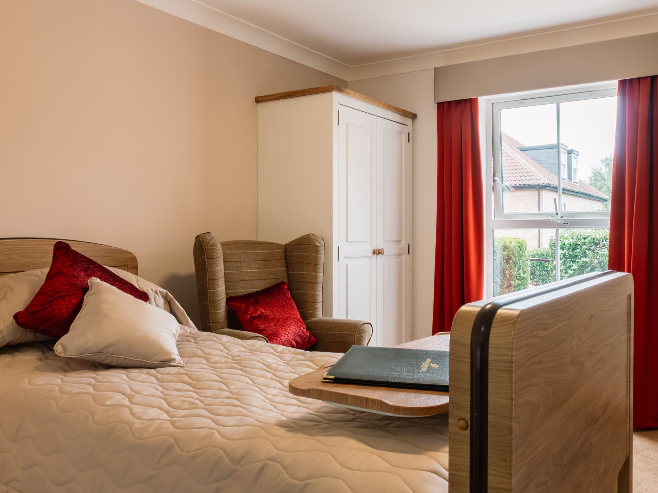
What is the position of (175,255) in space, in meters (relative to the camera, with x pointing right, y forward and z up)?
(-0.83, 3.39, -0.06)

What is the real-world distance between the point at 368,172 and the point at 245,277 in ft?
3.74

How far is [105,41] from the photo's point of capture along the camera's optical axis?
306 centimetres

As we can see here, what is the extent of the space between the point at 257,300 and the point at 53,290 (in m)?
1.15

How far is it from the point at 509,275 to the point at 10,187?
119 inches

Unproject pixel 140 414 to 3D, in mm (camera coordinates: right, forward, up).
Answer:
(-430, 1420, -390)

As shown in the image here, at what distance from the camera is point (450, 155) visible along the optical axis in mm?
4203

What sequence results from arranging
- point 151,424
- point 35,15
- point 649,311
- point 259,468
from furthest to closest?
point 649,311, point 35,15, point 151,424, point 259,468

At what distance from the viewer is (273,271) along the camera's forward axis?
345 cm

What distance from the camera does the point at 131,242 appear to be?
3.16 meters

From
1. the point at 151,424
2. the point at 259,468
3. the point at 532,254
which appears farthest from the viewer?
the point at 532,254

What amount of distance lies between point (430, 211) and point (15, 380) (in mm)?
3099

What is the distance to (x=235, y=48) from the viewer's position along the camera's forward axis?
3.73m

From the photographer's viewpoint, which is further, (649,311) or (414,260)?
(414,260)

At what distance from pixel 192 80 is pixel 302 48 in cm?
99

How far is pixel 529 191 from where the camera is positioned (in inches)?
160

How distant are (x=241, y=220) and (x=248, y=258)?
51 centimetres

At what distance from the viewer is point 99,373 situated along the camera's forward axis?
6.07 feet

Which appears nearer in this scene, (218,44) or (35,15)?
(35,15)

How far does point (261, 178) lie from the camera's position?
3864 mm

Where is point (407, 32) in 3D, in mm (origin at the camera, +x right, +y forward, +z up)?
(502, 3823, 1335)

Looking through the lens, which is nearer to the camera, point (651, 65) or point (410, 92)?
point (651, 65)

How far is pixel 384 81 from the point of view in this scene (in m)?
4.55
